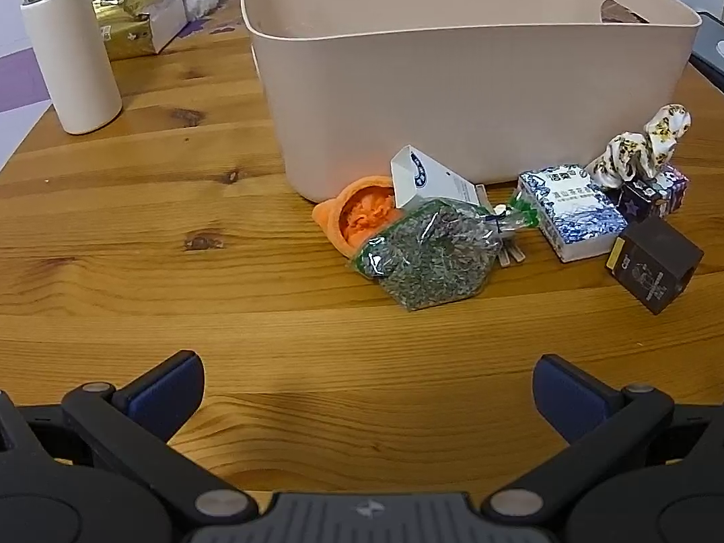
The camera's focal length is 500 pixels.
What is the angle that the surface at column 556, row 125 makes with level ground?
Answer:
86 degrees
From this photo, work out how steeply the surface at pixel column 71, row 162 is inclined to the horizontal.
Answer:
0 degrees
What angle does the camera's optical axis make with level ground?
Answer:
49 degrees
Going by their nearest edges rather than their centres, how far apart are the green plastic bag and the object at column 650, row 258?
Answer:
51 millimeters
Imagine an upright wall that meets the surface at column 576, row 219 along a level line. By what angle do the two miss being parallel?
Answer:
87 degrees
